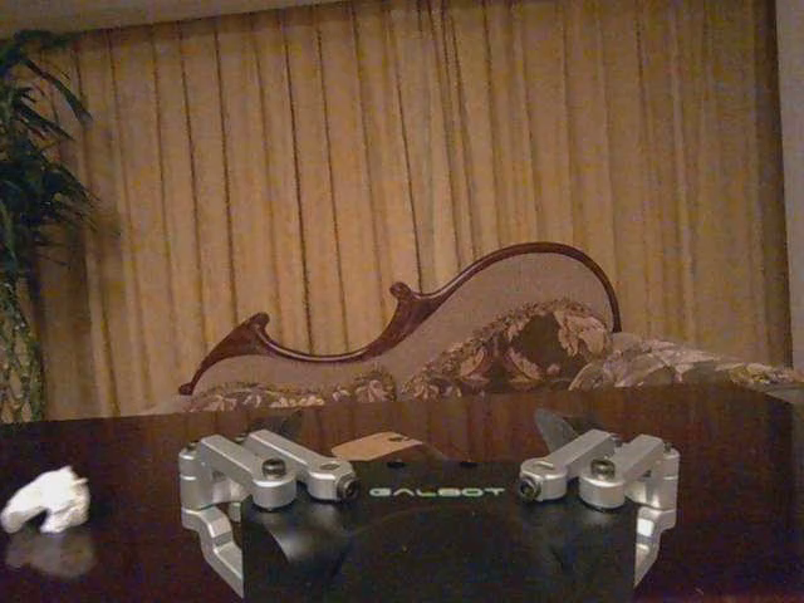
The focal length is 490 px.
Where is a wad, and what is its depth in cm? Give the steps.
Pixel: (49, 499)
Edge pixels: (35, 477), (53, 533)
Size in pixels = √((53 - 35)² + (533 - 477)²) = 59 px
Actual size ≈ 4.7 cm
Distance from the camera = focal length · actual size / size in pixels = 490 · 4.7 / 59 = 39.0 cm
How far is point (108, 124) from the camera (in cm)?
243.6
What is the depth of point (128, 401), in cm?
249.9
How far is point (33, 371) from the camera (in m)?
1.918
